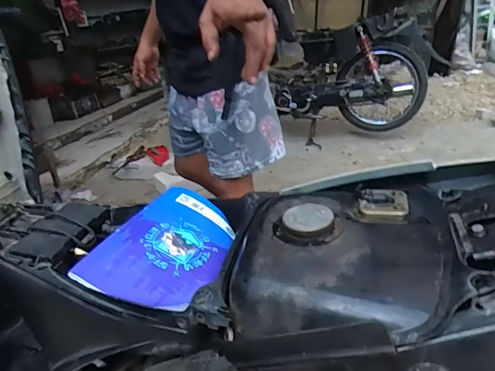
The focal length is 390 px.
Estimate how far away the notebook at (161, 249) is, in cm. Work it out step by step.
Edge pixels: (101, 293), (207, 199)
Physical size ≈ 18.2 cm
Size in the image = sqrt((207 - 101)^2 + (293 - 199)^2) = 142 px
Depth = focal length * physical size / size in the image = 390 * 18.2 / 142 = 50.0 cm
